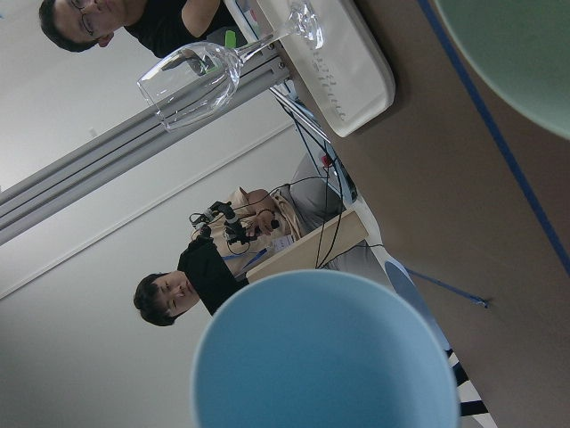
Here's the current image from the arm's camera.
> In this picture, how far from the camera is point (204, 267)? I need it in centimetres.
I'd say 124.5 centimetres.
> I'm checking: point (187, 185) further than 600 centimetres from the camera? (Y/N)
N
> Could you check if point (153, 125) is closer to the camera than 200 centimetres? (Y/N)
Y
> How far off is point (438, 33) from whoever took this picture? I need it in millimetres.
Close to 273 millimetres.
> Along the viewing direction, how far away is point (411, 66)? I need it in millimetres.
Depth: 324 millimetres.
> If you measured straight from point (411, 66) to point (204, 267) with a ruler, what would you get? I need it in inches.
Straight line: 40.1 inches.
